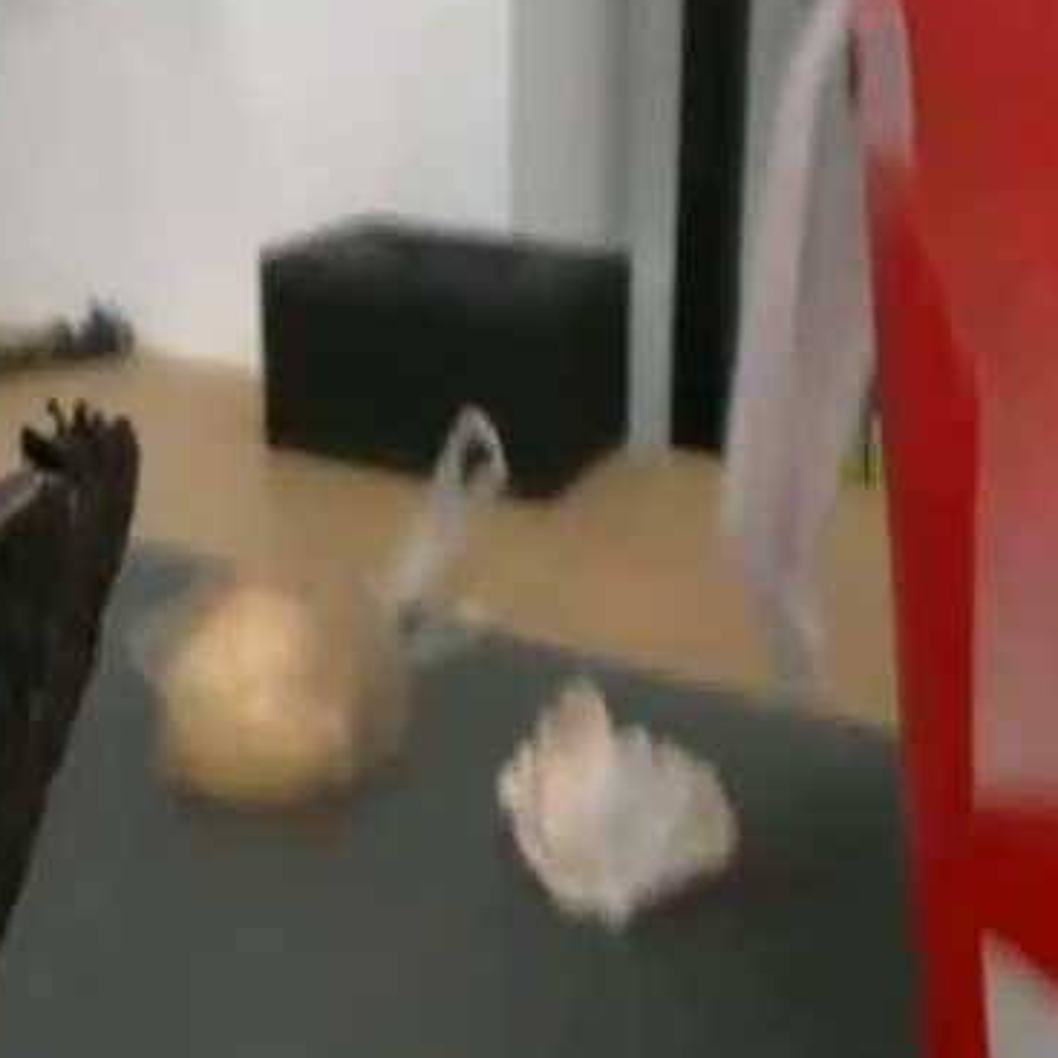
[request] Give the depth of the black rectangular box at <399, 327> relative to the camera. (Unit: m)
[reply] It's 0.818 meters away.
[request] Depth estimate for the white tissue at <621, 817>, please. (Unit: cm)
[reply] Approximately 48.2 centimeters.
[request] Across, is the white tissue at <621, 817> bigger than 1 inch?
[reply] yes
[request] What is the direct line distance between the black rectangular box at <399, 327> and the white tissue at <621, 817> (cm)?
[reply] I'd say 39.1 centimeters.
